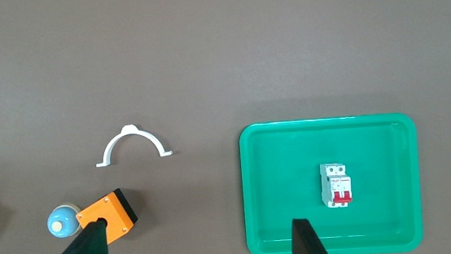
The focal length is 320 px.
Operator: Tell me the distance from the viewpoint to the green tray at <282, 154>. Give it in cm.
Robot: The camera is 62.3 centimetres from the green tray at <282, 154>.
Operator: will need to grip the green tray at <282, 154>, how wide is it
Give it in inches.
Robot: About 13.0 inches.
